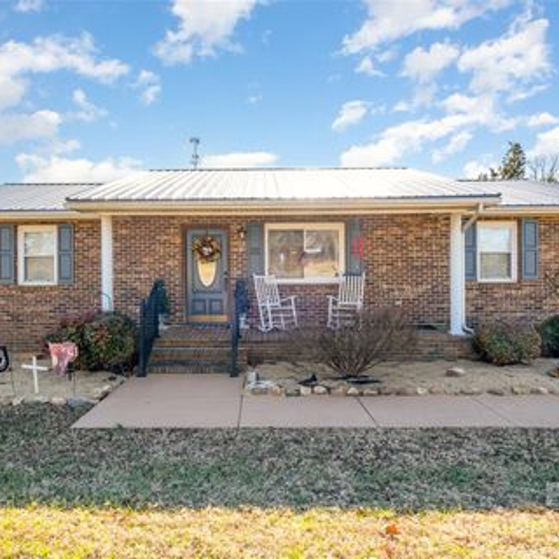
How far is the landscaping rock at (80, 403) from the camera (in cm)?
557.8
